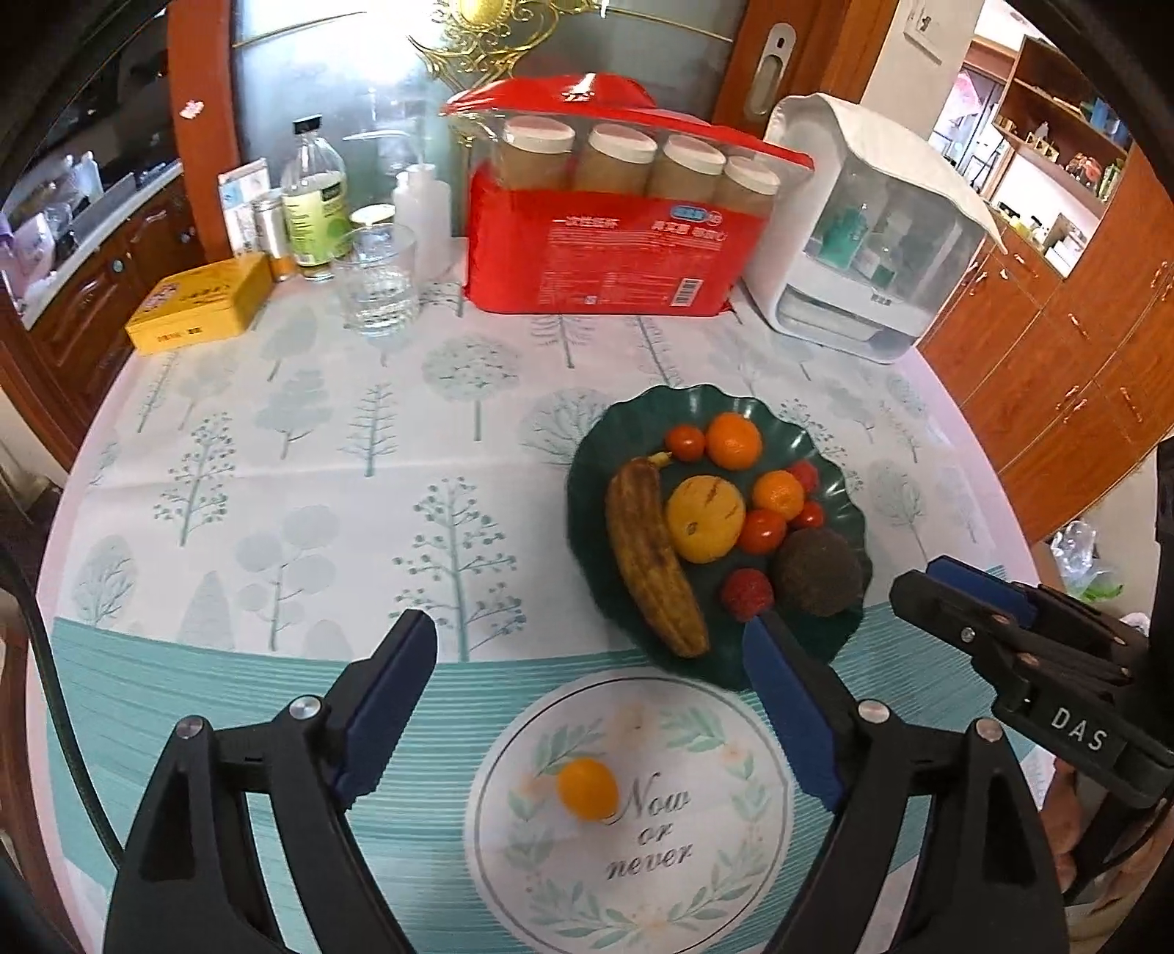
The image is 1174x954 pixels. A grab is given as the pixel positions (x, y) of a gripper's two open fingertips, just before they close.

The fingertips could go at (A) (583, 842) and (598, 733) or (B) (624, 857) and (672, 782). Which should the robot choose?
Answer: A

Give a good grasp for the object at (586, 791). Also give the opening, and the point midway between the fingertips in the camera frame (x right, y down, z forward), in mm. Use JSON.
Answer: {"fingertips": [[560, 825], [610, 749]], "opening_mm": 54, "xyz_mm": [1, 160, 212]}

